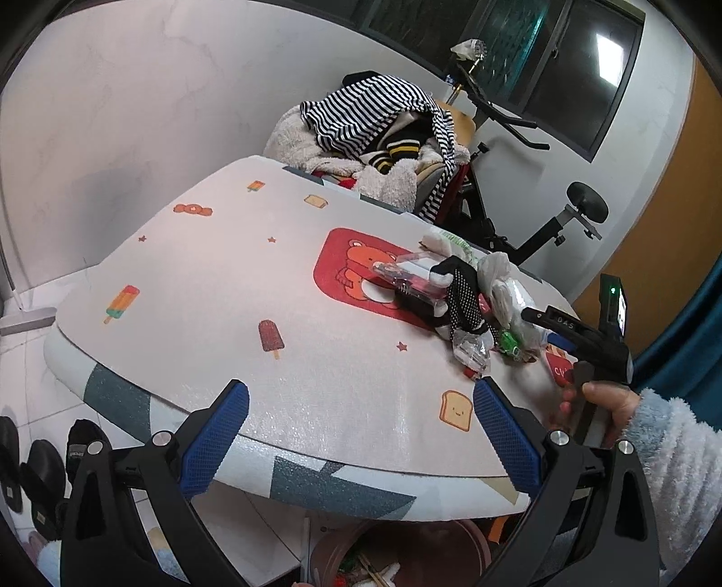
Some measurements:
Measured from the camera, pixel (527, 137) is 105.5 cm away.
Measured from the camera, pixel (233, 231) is 34.2 cm away.
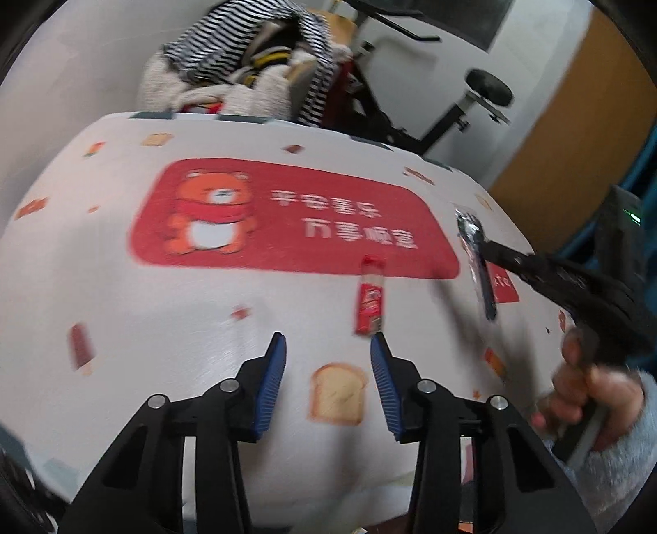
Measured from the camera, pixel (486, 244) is 18.9 cm away.
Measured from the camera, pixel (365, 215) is 30.0 cm away.
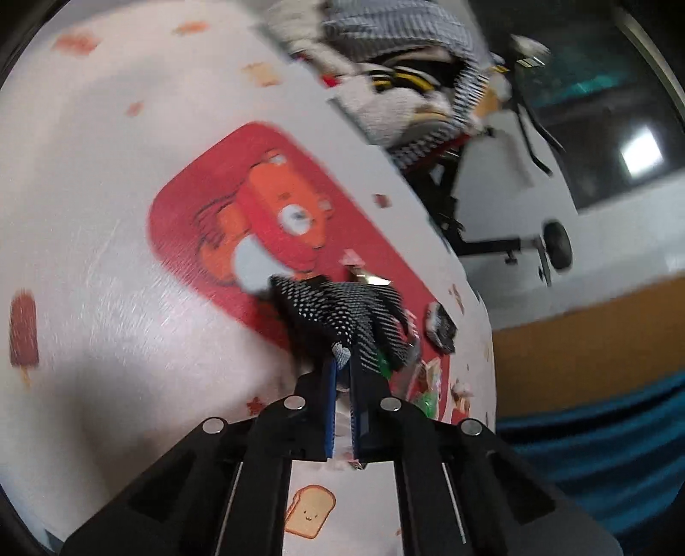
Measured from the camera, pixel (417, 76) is 45.7 cm away.
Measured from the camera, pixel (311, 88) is 29.3 cm away.
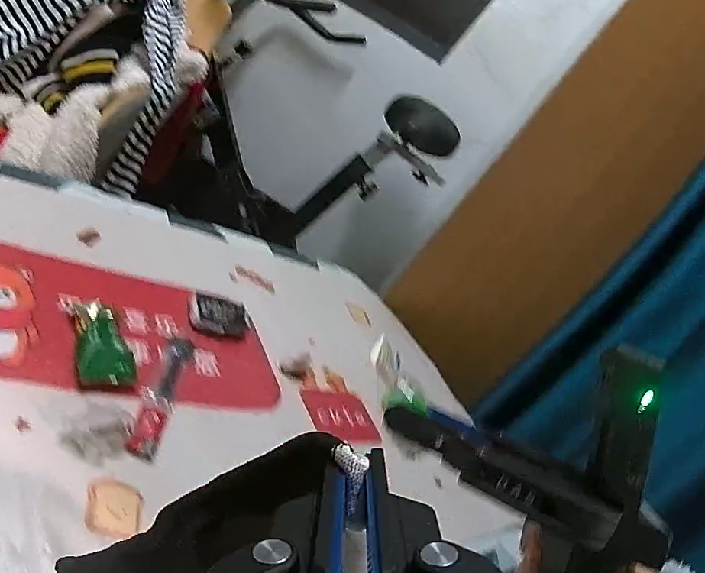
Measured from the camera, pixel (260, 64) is 141.2 cm away.
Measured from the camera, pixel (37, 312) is 36.1 cm away.
